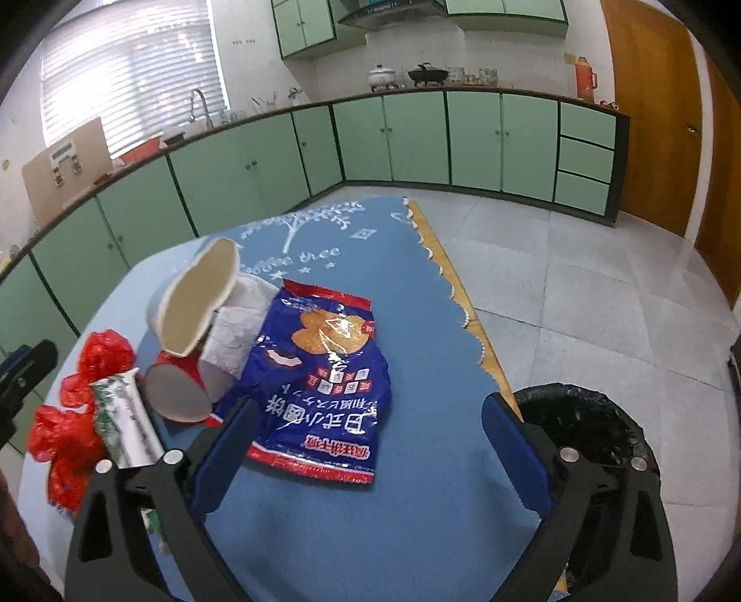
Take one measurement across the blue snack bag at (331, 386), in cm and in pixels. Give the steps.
Real size ≈ 8.4 cm
Edges: (246, 363), (390, 403)
Apparent size = √((390 - 246)² + (403 - 363)²) = 149 px
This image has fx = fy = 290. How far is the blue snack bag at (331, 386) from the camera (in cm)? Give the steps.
Depth = focal length × real size / apparent size = 290 × 8.4 / 149 = 16.3 cm
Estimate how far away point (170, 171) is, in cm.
105.9
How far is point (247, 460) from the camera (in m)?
0.140
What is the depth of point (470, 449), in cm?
13.3
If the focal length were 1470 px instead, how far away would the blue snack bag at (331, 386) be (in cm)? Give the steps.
Depth = focal length × real size / apparent size = 1470 × 8.4 / 149 = 82.9 cm
